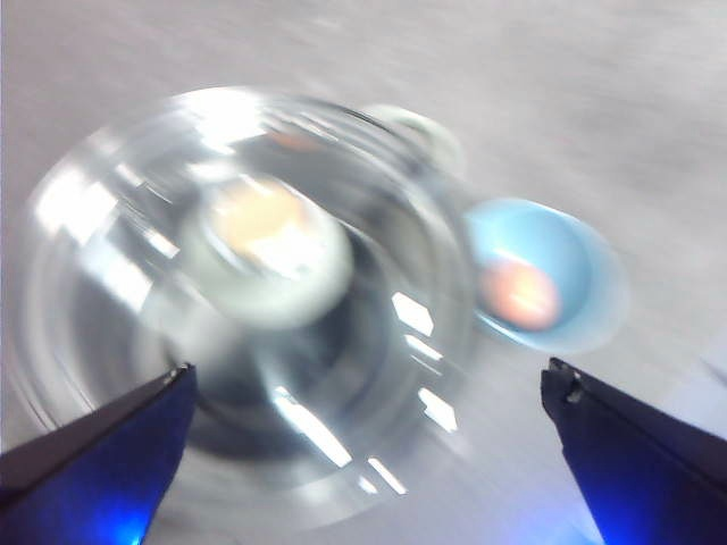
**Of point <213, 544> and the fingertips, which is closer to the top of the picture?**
The fingertips

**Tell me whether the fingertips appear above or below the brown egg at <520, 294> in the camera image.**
Below

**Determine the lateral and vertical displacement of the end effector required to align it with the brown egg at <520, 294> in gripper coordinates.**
0.117m to the right, 0.086m down

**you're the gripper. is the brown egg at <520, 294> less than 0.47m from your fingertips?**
Yes

